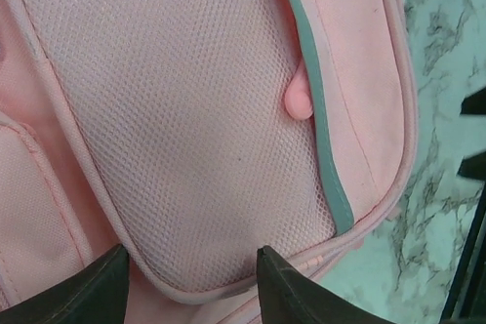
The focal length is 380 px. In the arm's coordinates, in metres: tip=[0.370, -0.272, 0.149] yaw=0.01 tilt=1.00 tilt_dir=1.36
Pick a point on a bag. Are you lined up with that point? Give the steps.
Bag: pixel (87, 109)
Spot straight below the gripper: (194, 254)
Gap right in the picture ≈ -0.040 m
Gap up in the picture ≈ 0.050 m
Picture right, in the arm's axes = (cos(yaw), sin(yaw)) = (cos(0.01), sin(0.01)) = (1.000, 0.010)
Picture up, in the arm's axes = (-sin(yaw), cos(yaw)) = (-0.010, 1.000)
Move = gap right × picture right + gap up × picture up = -0.040 × (1.000, 0.010) + 0.050 × (-0.010, 1.000) = (-0.041, 0.050) m
New position = tip + move = (0.370, -0.272) + (-0.041, 0.050) = (0.329, -0.222) m
Distance to move = √((-0.041)² + 0.050²) = 0.065 m
Lined up (within 0.02 m)? 0.065 ≥ 0.02, so no
